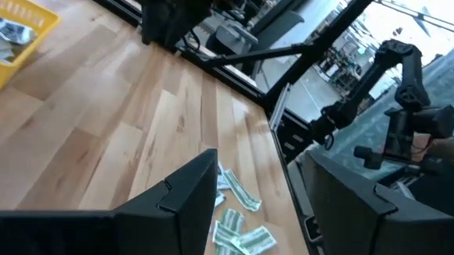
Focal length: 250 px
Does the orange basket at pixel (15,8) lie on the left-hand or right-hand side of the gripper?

left

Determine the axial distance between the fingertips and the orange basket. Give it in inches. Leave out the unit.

10.4

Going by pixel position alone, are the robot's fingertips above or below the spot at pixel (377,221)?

above

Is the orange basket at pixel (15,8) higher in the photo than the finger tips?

yes

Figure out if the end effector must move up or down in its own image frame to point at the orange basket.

up

